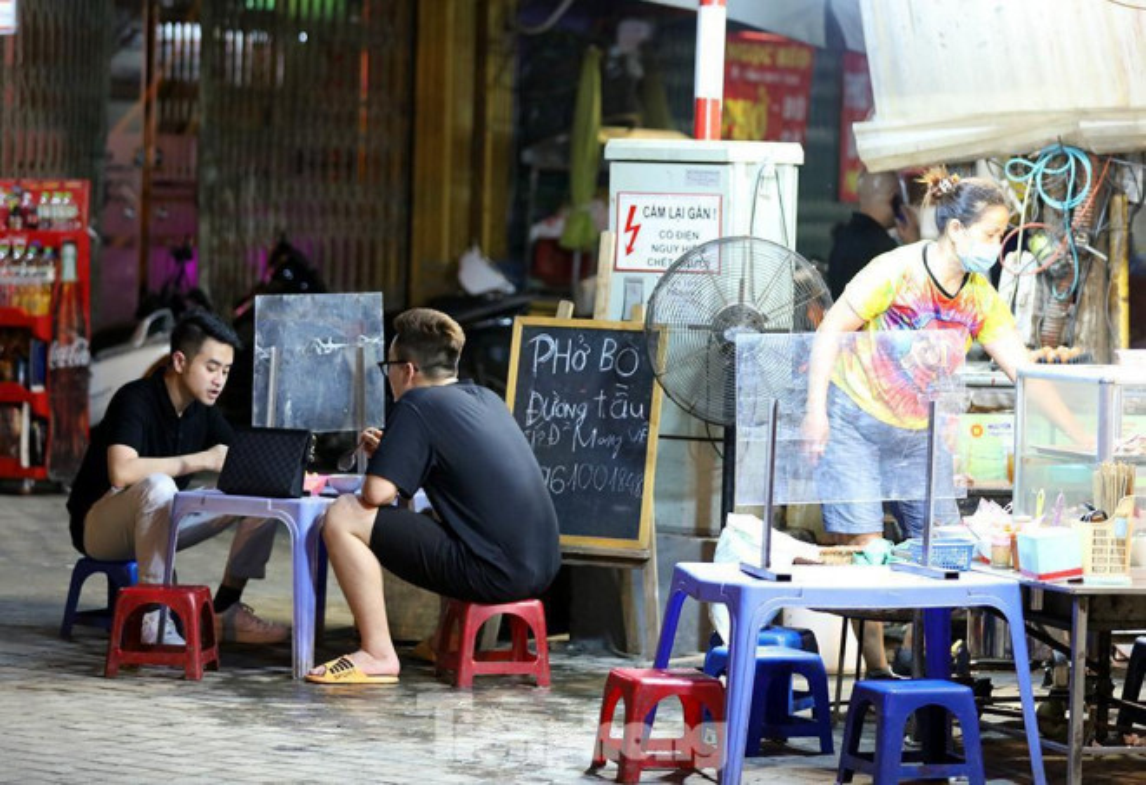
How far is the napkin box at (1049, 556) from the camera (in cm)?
1128.8
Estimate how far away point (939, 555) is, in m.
11.467
